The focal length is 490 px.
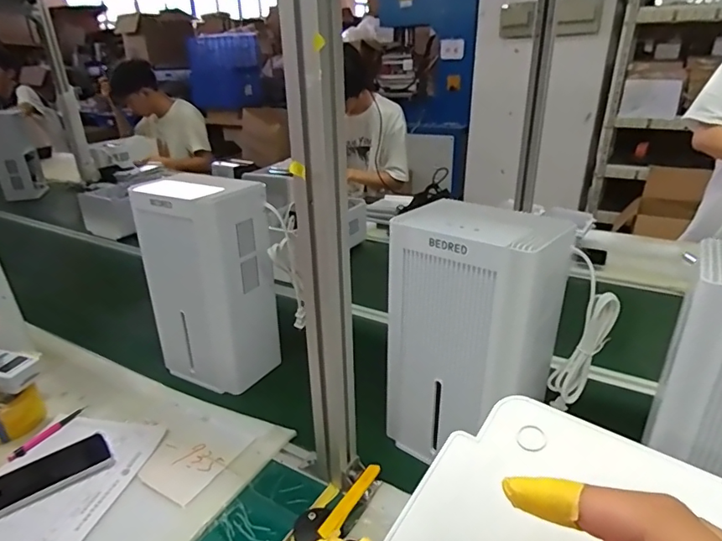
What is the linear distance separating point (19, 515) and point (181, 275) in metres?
0.41

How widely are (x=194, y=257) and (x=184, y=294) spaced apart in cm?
8.5

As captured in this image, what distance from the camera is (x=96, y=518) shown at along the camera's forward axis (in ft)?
2.00

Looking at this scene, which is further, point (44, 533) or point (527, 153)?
point (527, 153)

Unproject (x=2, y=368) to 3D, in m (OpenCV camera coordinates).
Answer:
(-0.549, 0.150, 0.732)

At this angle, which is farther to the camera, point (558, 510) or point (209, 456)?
point (209, 456)

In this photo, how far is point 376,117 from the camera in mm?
2023

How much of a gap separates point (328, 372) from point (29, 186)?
236.2 cm

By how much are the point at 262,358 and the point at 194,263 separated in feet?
0.73

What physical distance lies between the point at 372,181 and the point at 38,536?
67.99 inches

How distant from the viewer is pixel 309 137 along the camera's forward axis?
470 millimetres

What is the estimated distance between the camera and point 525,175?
1.26 m

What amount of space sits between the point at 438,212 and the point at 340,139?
0.20 m

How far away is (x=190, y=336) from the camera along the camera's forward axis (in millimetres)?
866

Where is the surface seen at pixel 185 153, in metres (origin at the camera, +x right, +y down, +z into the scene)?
(-0.969, -0.639, 2.755)

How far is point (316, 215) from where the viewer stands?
0.51m

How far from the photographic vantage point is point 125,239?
169.2 centimetres

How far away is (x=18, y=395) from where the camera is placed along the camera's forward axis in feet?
2.49

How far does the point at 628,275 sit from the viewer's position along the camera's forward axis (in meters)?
1.26

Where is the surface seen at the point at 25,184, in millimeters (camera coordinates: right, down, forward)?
(-1559, -399, 2286)

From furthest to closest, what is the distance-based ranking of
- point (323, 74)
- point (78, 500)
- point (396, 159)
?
1. point (396, 159)
2. point (78, 500)
3. point (323, 74)

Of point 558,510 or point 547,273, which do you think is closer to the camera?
point 558,510

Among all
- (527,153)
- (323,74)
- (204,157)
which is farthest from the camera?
(204,157)
